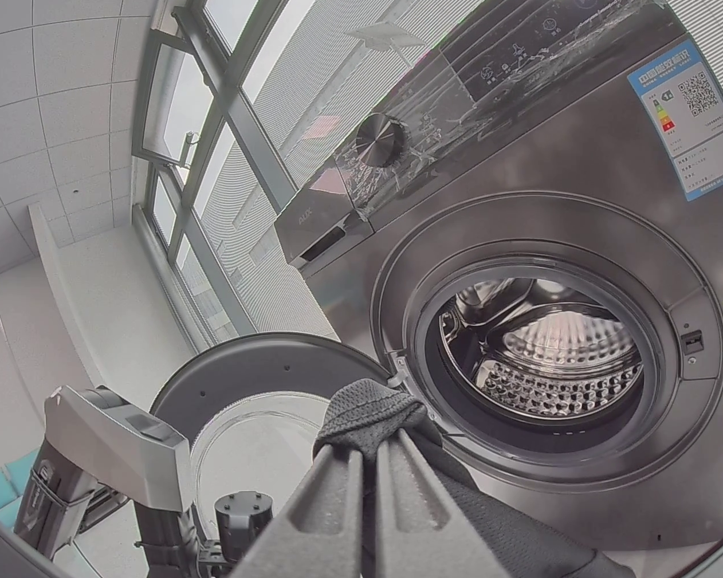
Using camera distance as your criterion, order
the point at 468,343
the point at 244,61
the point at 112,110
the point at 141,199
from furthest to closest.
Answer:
the point at 141,199 > the point at 112,110 > the point at 244,61 > the point at 468,343

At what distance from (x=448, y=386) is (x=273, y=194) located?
132.3cm

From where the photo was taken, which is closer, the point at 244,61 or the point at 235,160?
the point at 244,61

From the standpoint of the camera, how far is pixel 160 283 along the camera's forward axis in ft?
11.012

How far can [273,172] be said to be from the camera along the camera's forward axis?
1.471 m

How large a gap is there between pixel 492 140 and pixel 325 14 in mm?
1361

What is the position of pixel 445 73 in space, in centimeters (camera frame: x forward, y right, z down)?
(23.0, 7.9, -20.0)

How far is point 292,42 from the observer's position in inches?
45.60

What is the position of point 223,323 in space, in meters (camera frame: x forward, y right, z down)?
(2.971, -1.446, 0.378)

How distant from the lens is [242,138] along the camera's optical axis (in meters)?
1.437

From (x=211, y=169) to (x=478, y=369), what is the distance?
89.11 inches

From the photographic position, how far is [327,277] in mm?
479

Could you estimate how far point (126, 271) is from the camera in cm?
315.9

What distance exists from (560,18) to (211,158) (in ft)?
7.711

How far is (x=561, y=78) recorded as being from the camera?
0.565ft

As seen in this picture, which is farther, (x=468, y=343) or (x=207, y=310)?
(x=207, y=310)

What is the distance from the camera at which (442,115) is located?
247 millimetres

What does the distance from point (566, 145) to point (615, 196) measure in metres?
0.059

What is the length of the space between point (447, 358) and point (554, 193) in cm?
33.0

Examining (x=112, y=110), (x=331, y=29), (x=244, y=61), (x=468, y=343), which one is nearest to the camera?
(x=468, y=343)

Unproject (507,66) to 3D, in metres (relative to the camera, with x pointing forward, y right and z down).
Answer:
(0.191, 0.122, -0.182)

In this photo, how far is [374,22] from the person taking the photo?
0.910 metres

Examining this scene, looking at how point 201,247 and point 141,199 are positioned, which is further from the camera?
point 141,199
